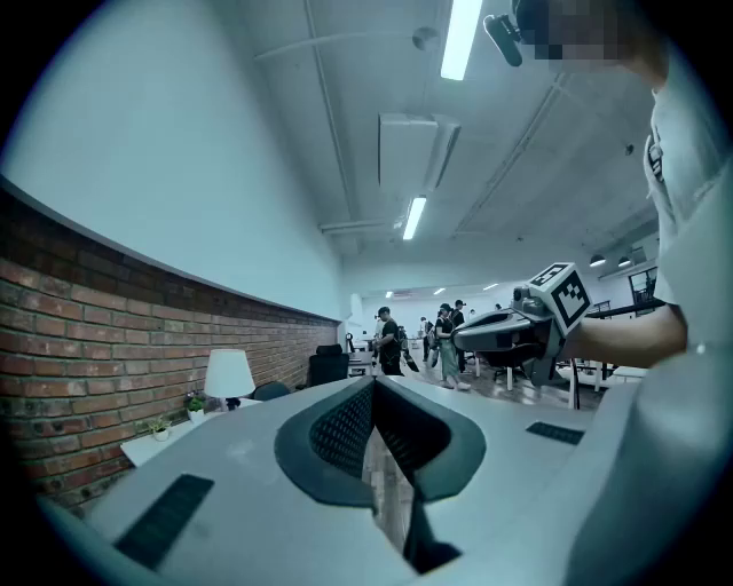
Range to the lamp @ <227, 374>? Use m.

It's roughly 0.518m from the lens.

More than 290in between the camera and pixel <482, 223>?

Nope.

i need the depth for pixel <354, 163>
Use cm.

Around 193.5cm.

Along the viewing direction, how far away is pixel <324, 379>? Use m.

Depth: 1.893m.

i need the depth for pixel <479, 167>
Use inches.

Maybe 77.0in.

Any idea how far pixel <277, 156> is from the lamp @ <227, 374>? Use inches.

It's about 67.9in.

